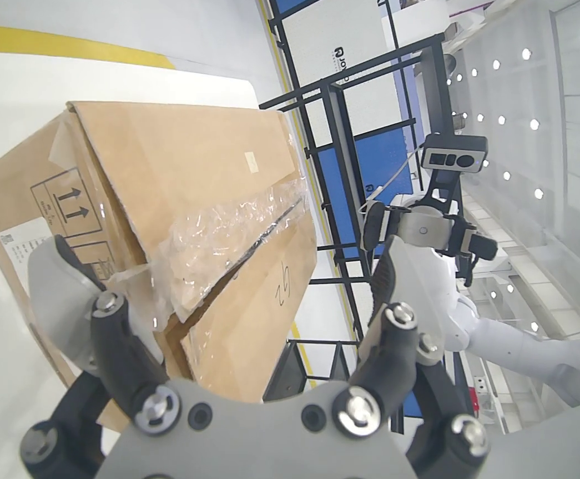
Could you estimate how far the surface at <132, 2> is from the camera?
about 105.7 cm
What distance separates the surface at <112, 161> from the camera?
about 11.1 cm
What's the depth to the surface at <236, 39>?
about 196.9 cm
Determine whether the surface at <92, 216> is located at a distance greater than 20 cm from the camera. (yes/no)
no
Find the real distance, not the image one, between the surface at <514, 252> and the surface at <320, 23>.
about 476.1 cm
